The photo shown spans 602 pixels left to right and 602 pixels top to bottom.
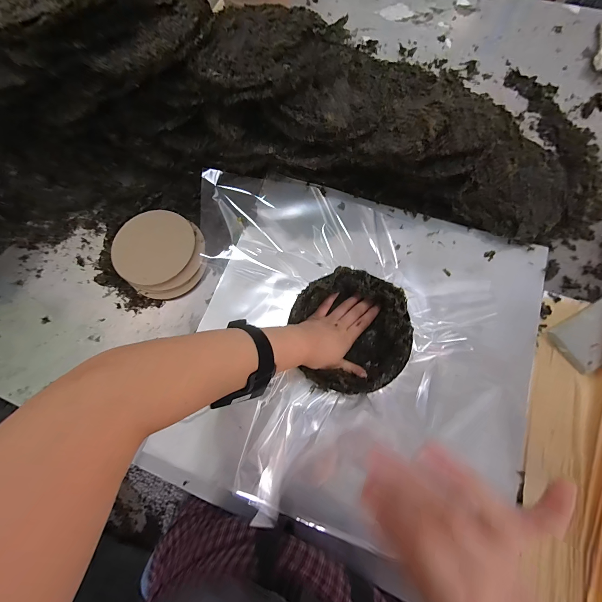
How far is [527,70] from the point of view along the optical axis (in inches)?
24.04

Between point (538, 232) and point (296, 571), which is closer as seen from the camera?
point (296, 571)

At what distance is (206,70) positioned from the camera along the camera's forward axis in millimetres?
388

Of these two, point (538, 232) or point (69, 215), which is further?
point (69, 215)

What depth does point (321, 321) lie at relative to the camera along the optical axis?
1.416ft

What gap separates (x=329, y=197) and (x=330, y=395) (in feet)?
1.141

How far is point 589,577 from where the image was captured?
1.072ft

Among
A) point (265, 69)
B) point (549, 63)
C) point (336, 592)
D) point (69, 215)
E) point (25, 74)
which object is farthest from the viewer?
point (549, 63)

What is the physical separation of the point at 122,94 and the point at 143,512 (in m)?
1.230

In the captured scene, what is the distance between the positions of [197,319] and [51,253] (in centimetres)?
31.2

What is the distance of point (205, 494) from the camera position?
16.27 inches

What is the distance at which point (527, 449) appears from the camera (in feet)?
1.300

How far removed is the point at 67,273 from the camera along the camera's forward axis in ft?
1.707

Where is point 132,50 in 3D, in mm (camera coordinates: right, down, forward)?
(-222, -330, 383)

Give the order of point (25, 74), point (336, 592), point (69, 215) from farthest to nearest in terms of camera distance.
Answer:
point (69, 215) > point (25, 74) > point (336, 592)

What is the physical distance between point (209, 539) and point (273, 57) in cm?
63.8

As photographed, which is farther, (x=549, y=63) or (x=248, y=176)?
(x=549, y=63)

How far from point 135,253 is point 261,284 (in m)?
0.221

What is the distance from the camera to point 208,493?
0.414m

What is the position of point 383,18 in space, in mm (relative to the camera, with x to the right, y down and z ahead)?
(192, -658, 677)

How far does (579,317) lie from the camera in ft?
1.417

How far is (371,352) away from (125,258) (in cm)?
43.7

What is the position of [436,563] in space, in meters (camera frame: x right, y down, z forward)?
(0.074, 0.143, 0.159)
